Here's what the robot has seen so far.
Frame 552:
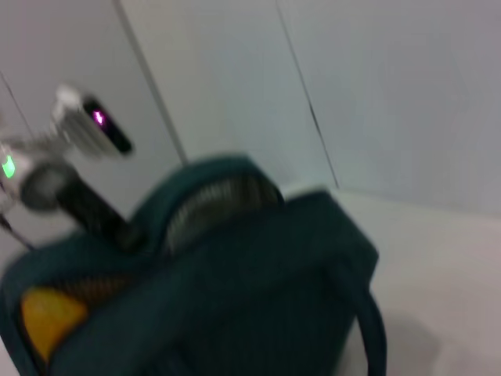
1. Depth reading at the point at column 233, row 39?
It's 82.0 centimeters away.
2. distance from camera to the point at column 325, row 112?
The depth is 69.1 centimeters.
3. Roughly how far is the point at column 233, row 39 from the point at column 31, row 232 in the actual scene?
Estimated: 91.9 centimeters.
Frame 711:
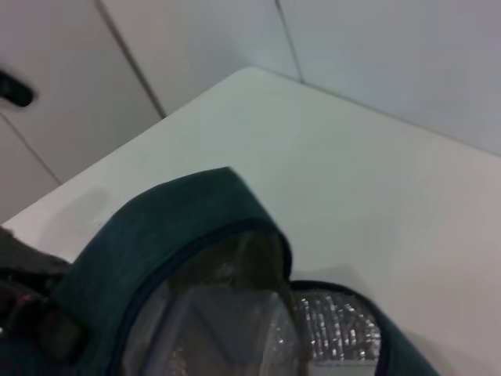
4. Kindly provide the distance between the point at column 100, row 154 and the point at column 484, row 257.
It's about 123.6 centimeters.
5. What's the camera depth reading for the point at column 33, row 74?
122.0 centimeters from the camera.
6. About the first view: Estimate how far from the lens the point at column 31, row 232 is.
I'd say 138.8 centimeters.
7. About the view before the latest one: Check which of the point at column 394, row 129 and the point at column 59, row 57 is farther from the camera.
Farther: the point at column 59, row 57
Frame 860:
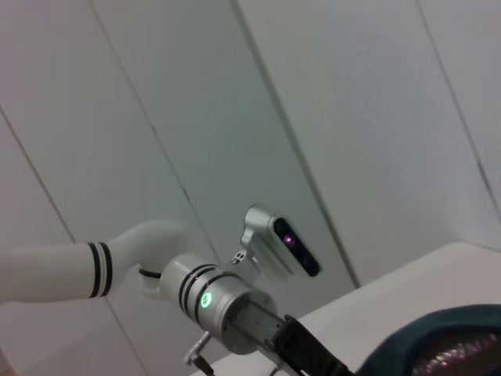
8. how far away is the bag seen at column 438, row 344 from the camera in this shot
Maybe 26.2 centimeters.
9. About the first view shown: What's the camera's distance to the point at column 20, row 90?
Roughly 130.3 centimeters.
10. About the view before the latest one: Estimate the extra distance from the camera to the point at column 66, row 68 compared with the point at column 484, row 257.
Something like 87.6 centimeters.
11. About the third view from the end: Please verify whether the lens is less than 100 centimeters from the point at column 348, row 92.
yes
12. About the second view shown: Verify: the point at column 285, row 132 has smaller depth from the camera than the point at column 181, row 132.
yes
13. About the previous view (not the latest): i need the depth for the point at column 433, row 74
About 43.1 centimeters from the camera.
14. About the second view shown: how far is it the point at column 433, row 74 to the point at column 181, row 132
Best guess: 35.2 centimeters.
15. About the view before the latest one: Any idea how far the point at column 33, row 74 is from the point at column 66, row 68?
Around 8.3 centimeters.
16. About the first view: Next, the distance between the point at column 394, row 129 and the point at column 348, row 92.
Looks like 8.2 centimeters.
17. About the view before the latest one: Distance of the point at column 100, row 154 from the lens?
The point at column 100, row 154 sits about 141.6 centimeters away.
